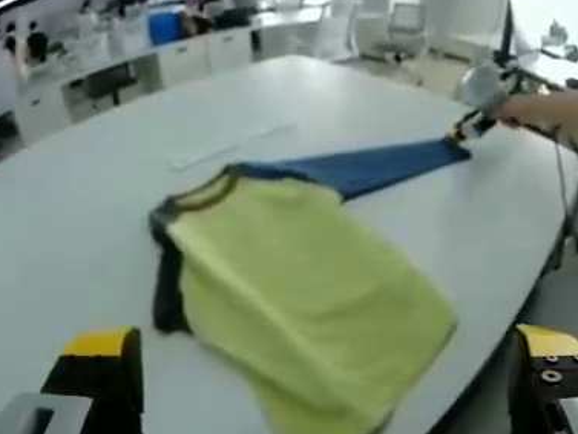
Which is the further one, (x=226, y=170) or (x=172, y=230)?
(x=226, y=170)

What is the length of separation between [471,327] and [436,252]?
12.0 centimetres

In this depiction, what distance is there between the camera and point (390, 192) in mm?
498

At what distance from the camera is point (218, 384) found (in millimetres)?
285

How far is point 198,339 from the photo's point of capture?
0.325 m

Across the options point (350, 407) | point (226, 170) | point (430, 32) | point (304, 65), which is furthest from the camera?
point (430, 32)

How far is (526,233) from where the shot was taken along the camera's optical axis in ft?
1.279

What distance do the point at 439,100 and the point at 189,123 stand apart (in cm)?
68.6

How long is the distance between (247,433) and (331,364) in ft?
0.341

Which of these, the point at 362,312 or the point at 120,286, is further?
the point at 120,286

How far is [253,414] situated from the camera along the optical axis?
259mm

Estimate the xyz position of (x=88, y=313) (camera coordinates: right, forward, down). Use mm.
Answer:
(-263, 351, 128)

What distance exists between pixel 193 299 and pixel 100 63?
2321 millimetres

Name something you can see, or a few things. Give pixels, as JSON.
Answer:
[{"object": "white oval table", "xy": [19, 233]}]

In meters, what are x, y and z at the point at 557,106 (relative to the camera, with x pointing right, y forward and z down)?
(0.412, 0.354, -0.166)

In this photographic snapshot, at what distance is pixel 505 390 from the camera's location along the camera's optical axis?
238 mm

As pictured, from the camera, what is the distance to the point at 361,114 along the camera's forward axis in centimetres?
74.5

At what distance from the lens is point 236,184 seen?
0.540 metres
